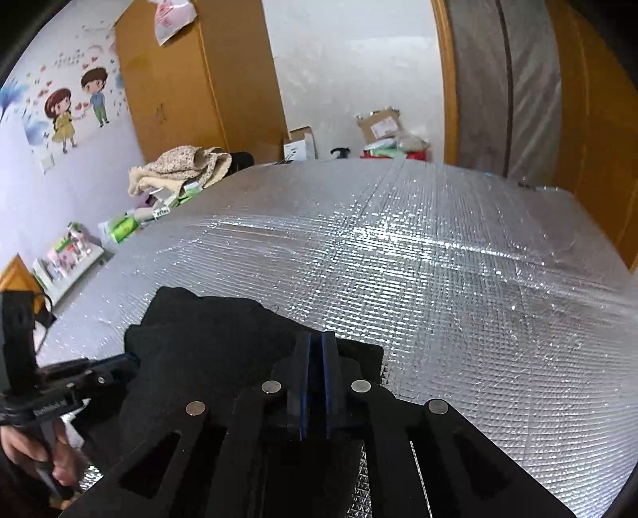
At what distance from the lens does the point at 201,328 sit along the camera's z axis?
6.54 inches

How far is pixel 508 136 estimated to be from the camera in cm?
100.2

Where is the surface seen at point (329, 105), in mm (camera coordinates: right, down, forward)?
(66, -969, 1177)

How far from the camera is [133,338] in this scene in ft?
0.564

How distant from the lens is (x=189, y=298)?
0.198 metres

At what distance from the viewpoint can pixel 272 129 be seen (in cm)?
125.0

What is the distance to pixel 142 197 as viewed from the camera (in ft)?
2.740

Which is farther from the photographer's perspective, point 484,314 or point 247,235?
point 247,235

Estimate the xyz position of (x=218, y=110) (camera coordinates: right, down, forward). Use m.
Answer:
(-0.450, -0.737, 0.866)

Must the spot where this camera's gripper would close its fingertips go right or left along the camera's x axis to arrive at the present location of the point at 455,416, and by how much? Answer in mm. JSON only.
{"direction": "right", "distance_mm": 42}

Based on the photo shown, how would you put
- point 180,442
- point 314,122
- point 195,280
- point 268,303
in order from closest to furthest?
point 180,442 → point 268,303 → point 195,280 → point 314,122

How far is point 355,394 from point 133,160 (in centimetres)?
184.2

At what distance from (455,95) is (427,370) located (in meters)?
1.335

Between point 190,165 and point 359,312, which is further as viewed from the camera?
point 190,165

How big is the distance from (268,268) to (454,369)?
209 millimetres

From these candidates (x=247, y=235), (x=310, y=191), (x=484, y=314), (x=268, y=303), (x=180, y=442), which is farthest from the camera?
(x=310, y=191)

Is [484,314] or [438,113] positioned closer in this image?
[484,314]

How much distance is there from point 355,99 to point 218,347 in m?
1.409

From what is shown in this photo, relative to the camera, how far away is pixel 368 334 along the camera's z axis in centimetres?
18.7

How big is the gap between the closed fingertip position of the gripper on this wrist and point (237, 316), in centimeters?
7.4

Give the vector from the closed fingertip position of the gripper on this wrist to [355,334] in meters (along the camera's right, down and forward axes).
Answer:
(0.028, 0.012, 0.060)

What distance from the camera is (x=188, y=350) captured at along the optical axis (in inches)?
6.07

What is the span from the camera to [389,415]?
63 millimetres

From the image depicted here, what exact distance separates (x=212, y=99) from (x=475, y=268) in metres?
1.166

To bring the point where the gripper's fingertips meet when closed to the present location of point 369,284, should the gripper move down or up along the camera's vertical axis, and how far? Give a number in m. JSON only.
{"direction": "up", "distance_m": 0.026}

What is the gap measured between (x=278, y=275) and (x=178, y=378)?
0.485 ft

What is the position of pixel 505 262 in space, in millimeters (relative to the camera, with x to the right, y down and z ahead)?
(207, -12, 216)
